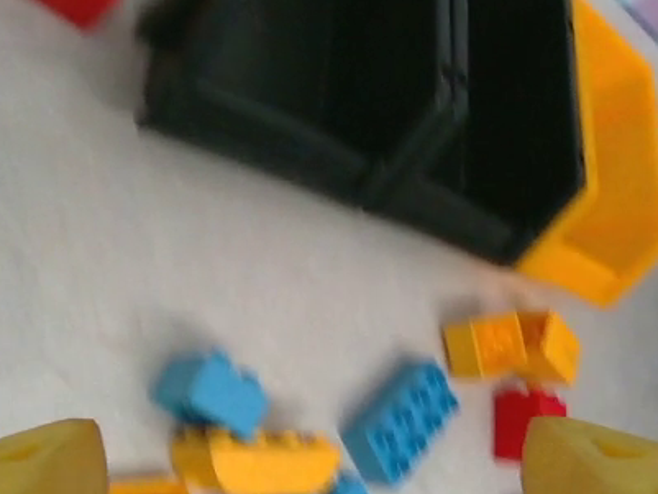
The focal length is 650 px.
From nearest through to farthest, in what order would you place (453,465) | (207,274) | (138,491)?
1. (138,491)
2. (207,274)
3. (453,465)

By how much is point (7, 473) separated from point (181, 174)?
0.705ft

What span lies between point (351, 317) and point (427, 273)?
6.9cm

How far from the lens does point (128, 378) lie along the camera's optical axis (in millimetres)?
248

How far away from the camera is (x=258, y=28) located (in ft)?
1.05

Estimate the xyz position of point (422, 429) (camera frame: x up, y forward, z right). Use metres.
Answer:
(-0.090, 0.326, 0.046)

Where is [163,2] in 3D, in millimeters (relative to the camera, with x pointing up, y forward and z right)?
(96, 245, -65)

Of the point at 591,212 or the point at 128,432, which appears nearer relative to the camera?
the point at 128,432

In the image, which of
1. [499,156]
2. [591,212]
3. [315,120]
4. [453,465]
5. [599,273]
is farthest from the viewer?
[591,212]

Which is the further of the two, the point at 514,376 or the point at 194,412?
the point at 514,376

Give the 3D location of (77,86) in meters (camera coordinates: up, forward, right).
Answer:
(0.065, 0.252, -0.101)

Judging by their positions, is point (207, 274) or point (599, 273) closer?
point (207, 274)

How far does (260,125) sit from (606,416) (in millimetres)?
377

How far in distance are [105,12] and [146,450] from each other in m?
0.18

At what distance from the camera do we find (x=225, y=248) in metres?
0.29

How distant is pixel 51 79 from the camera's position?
9.63 inches

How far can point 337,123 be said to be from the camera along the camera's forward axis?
1.098 feet

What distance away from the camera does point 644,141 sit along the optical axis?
18.30 inches

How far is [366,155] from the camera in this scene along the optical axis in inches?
11.81

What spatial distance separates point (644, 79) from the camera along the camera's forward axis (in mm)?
471

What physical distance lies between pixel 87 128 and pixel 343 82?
0.14 m

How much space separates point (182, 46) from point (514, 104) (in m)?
0.25

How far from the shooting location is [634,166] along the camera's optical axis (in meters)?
0.47
